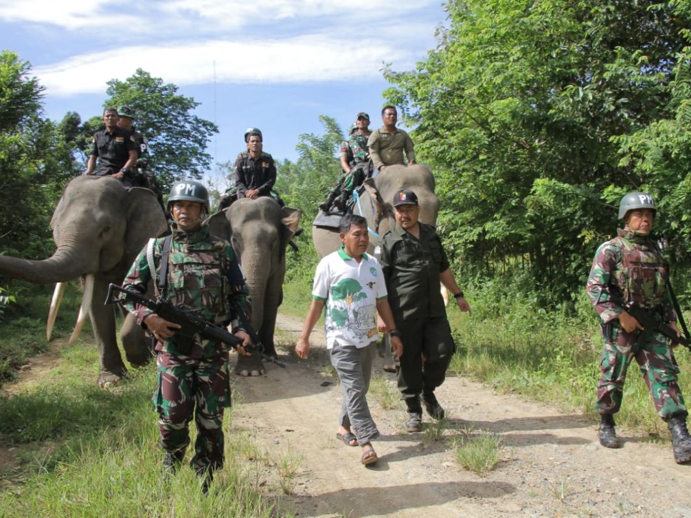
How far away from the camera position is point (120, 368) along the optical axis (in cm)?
844

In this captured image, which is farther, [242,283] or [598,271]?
[598,271]

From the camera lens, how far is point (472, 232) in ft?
38.6

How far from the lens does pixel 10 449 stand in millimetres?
5830

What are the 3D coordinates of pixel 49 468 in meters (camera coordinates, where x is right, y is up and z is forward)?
(-2.35, -1.66, 5.12)

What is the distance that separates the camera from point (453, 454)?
16.9ft

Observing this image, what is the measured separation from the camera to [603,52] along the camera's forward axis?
10.2 meters

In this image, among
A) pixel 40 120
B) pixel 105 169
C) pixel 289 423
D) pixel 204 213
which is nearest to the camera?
pixel 204 213

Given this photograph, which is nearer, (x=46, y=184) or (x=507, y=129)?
(x=507, y=129)

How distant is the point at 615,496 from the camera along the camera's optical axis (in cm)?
433

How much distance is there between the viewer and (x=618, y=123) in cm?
973

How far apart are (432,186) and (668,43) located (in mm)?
4851

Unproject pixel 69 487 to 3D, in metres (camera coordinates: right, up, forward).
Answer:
(-1.75, -1.44, 4.07)

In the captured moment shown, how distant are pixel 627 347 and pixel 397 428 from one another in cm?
214

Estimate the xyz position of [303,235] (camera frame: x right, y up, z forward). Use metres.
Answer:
(-1.84, 1.03, 28.13)

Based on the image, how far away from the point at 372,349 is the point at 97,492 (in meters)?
2.35

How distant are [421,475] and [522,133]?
7963 mm

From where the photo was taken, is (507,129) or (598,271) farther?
(507,129)

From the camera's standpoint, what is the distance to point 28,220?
54.2 feet

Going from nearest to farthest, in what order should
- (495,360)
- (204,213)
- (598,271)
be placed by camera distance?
(204,213) → (598,271) → (495,360)

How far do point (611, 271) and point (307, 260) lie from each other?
20263mm

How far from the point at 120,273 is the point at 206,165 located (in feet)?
78.7

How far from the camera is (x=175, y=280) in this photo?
4193mm
